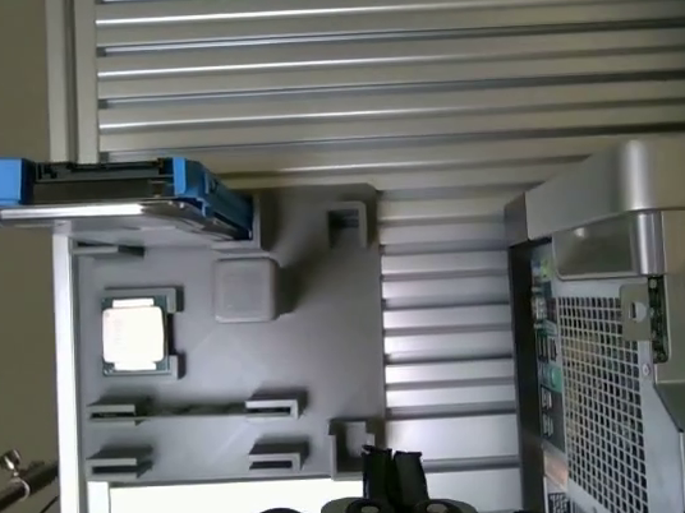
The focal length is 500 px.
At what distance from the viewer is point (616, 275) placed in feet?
0.754

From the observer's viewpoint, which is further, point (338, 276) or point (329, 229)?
point (338, 276)

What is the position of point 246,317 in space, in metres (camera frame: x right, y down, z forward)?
(-0.042, 0.027, 0.222)

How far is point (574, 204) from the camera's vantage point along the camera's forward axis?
245 millimetres

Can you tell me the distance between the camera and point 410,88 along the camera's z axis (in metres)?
0.379

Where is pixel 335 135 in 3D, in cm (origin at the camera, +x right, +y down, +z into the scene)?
(-0.5, -8.9, 37.7)

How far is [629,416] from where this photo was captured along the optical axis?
0.226 meters

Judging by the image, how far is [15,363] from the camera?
120.7cm

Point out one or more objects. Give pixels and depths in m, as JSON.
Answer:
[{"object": "disk", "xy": [102, 195], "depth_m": 0.217}]

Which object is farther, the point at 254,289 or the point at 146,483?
the point at 146,483

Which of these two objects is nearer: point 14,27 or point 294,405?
point 294,405

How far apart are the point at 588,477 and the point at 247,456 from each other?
0.219m

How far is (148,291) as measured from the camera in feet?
1.150

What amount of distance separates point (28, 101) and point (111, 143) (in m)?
1.117

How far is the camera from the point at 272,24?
384 mm

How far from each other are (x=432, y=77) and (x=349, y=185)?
104mm

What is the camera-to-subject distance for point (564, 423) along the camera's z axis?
0.987ft

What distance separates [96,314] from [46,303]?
3.338 ft
